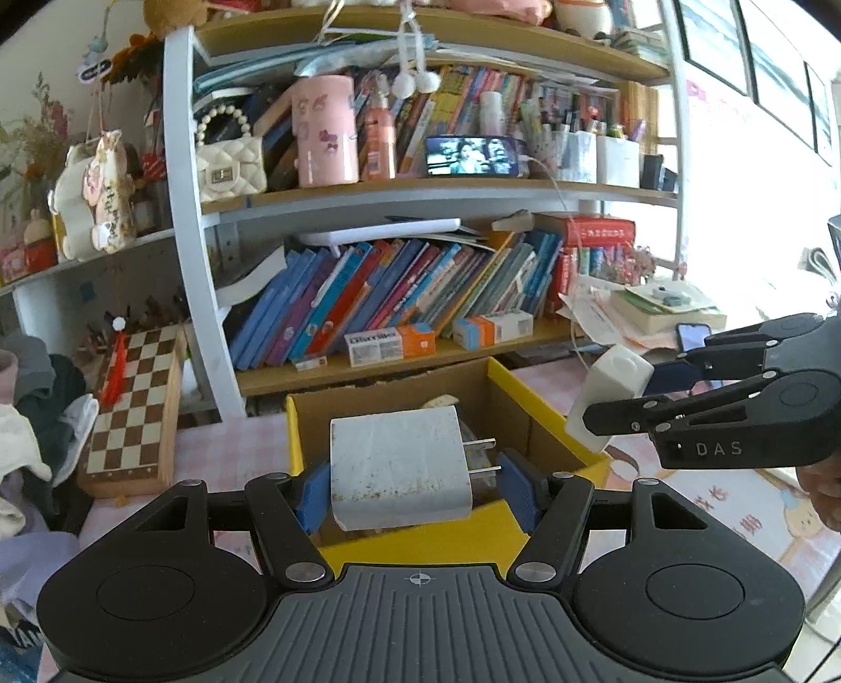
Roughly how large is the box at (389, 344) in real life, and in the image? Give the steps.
Actual size ≈ 14.6 cm
Edge pixels: (348, 351), (434, 337)
Size in pixels = √((434 - 348)² + (351 - 337)²) = 87 px
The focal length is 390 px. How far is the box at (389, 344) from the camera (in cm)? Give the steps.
Depth = focal length · actual size / size in pixels = 390 · 14.6 / 87 = 65.4 cm
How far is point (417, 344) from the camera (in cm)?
65.7
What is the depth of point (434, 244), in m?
0.66
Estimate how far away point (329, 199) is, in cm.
60.5
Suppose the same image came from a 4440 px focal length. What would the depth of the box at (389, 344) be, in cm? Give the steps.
Depth = focal length · actual size / size in pixels = 4440 · 14.6 / 87 = 745.1 cm
